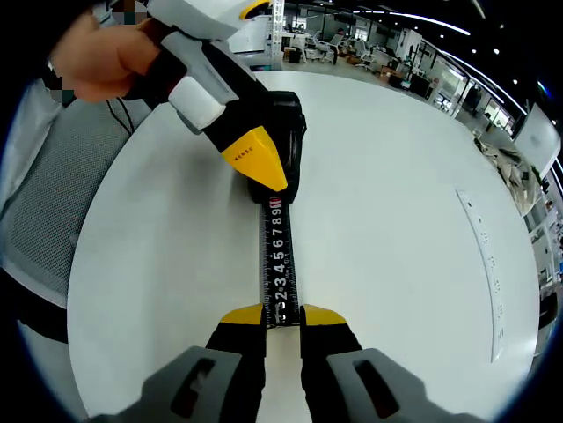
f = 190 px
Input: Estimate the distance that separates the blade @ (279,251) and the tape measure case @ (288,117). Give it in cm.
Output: 9.8 cm
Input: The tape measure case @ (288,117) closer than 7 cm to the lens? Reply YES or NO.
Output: NO
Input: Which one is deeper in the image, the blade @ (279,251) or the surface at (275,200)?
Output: The surface at (275,200)
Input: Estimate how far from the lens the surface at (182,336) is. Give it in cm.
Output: 10.8 cm
